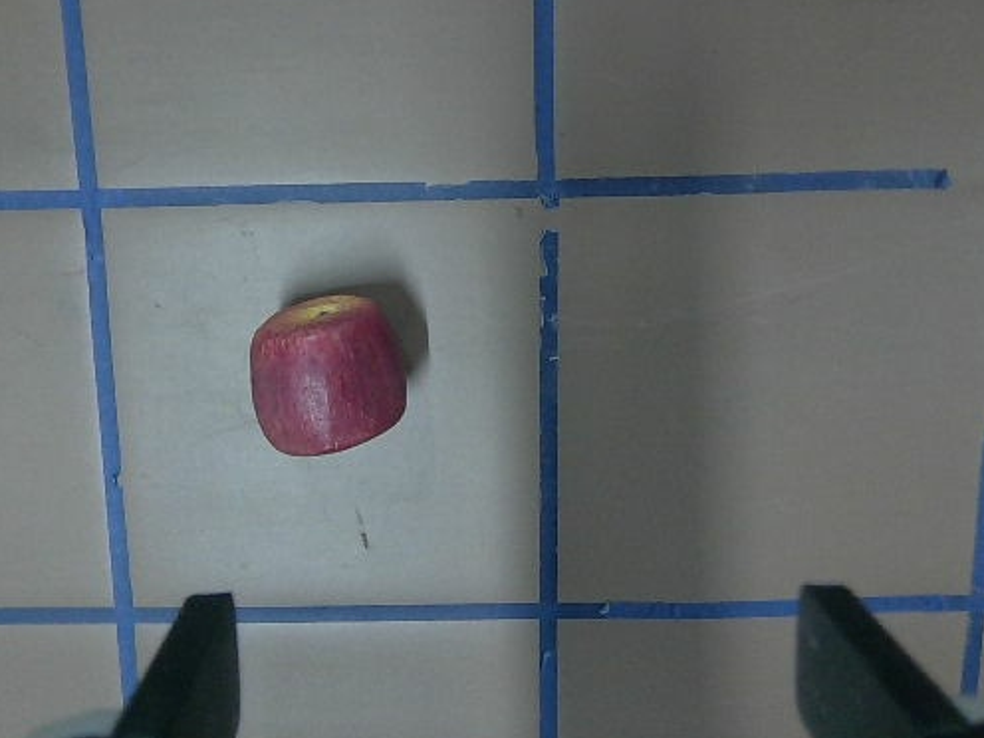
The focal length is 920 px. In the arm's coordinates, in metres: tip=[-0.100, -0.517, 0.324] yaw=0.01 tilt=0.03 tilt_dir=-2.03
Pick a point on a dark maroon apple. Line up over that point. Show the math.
Dark maroon apple: pixel (326, 356)
Going straight down, the gripper lands at: (475, 303)
Error right in the picture ≈ -0.069 m
Error up in the picture ≈ -0.012 m
Picture right, in the arm's axes = (cos(yaw), sin(yaw)) = (cos(0.01), sin(0.01)) = (1.000, 0.010)
Picture up, in the arm's axes = (-sin(yaw), cos(yaw)) = (-0.010, 1.000)
Move = error right * picture right + error up * picture up = -0.069 * (1.000, 0.010) + (-0.012) * (-0.010, 1.000) = (-0.069, -0.013) m
New position = tip + move = (-0.100, -0.517) + (-0.069, -0.013) = (-0.169, -0.530) m
Distance to move = sqrt((-0.069)^2 + (-0.013)^2) = 0.070 m
Lined up before the move (within 0.02 m)? 0.070 >= 0.02, so no
